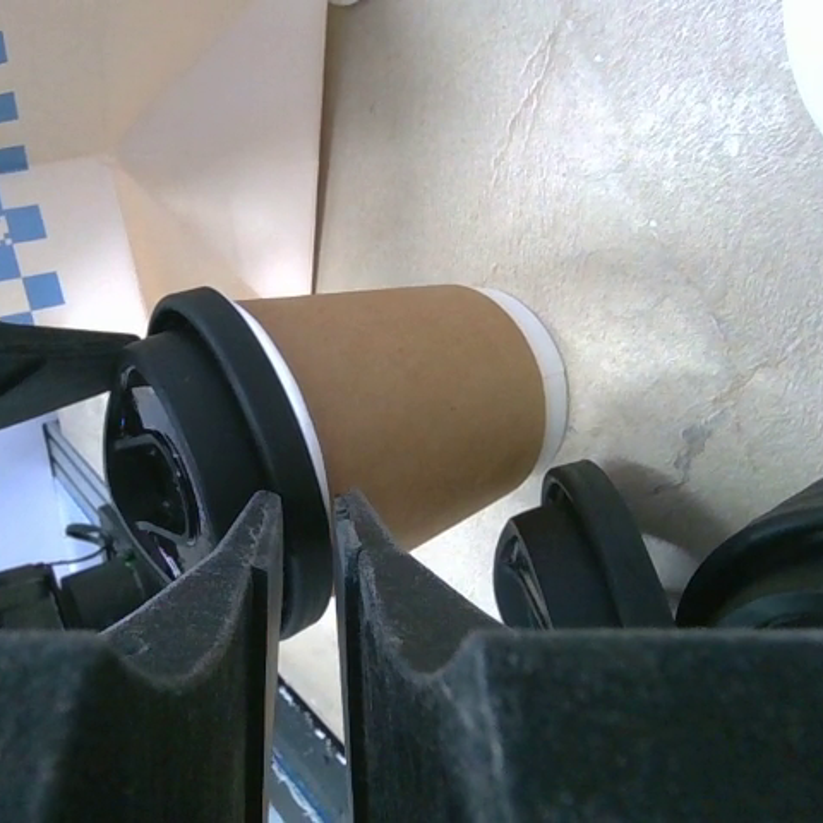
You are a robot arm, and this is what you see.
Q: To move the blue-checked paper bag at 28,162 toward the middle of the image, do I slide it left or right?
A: Right
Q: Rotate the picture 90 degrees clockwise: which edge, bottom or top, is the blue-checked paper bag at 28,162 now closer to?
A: Top
